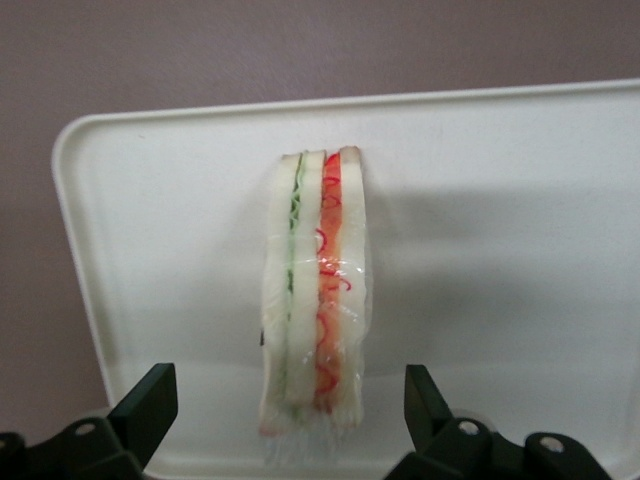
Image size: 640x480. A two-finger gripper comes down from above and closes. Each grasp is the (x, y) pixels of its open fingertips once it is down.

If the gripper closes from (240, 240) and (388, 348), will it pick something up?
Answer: No

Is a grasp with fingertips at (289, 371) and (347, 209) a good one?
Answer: No

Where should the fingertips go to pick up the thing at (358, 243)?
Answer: [[245, 282], [391, 275]]

